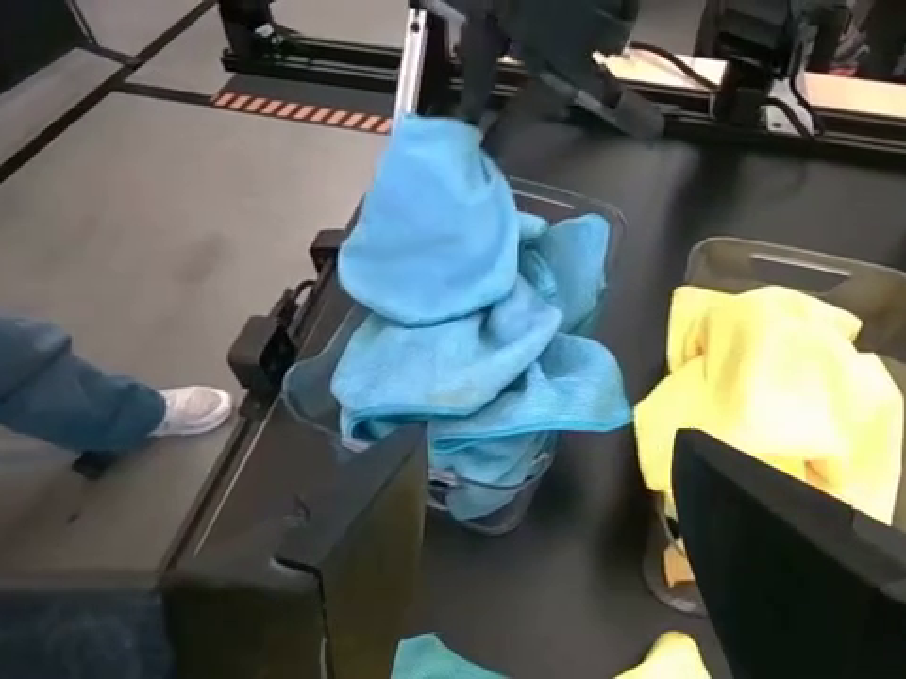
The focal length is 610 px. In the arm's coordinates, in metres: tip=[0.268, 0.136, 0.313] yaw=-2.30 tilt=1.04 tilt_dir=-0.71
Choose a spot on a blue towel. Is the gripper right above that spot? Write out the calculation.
Blue towel: at (416, 651)
Where the gripper would land: below the picture
Gap right in the picture ≈ -0.065 m
Gap up in the picture ≈ 0.024 m
Picture right, in the arm's axes = (cos(yaw), sin(yaw)) = (cos(-2.30), sin(-2.30)) = (-0.666, -0.746)
Picture up, in the arm's axes = (-sin(yaw), cos(yaw)) = (0.746, -0.666)
Move = gap right * picture right + gap up * picture up = -0.065 * (-0.666, -0.746) + 0.024 * (0.746, -0.666) = (0.061, 0.033) m
Target = tip + move = (0.268, 0.136) + (0.061, 0.033) = (0.329, 0.169) m
Distance to move = sqrt(0.061^2 + 0.033^2) = 0.069 m
Lined up (within 0.02 m)? 0.069 >= 0.02, so no
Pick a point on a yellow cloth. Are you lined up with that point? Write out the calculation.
Yellow cloth: at (772, 385)
Where the gripper would land: below the picture
Gap right in the picture ≈ 0.133 m
Gap up in the picture ≈ 0.136 m
Picture right, in the arm's axes = (cos(yaw), sin(yaw)) = (cos(-2.30), sin(-2.30)) = (-0.666, -0.746)
Picture up, in the arm's axes = (-sin(yaw), cos(yaw)) = (0.746, -0.666)
Move = gap right * picture right + gap up * picture up = 0.133 * (-0.666, -0.746) + 0.136 * (0.746, -0.666) = (0.013, -0.190) m
Target = tip + move = (0.268, 0.136) + (0.013, -0.190) = (0.281, -0.054) m
Distance to move = sqrt(0.013^2 + (-0.190)^2) = 0.190 m
Lined up (within 0.02 m)? 0.190 >= 0.02, so no
